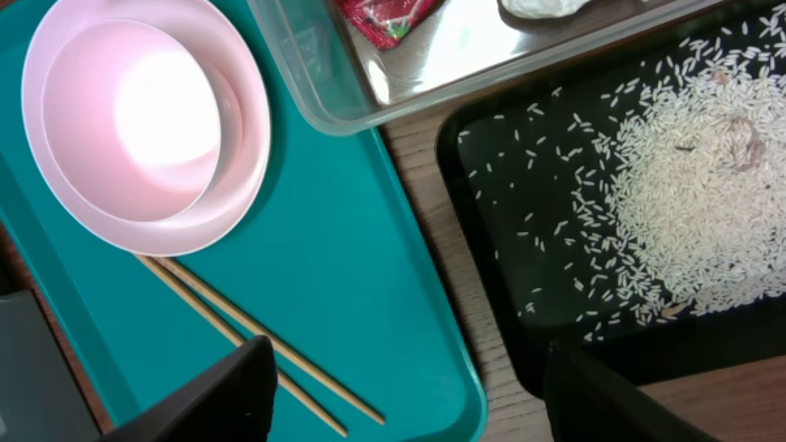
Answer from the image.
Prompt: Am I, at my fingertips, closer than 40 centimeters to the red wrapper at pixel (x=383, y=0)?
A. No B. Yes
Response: B

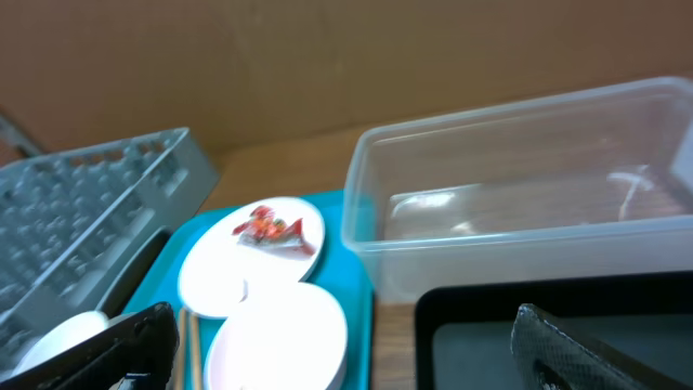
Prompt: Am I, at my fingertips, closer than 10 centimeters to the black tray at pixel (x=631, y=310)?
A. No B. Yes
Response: A

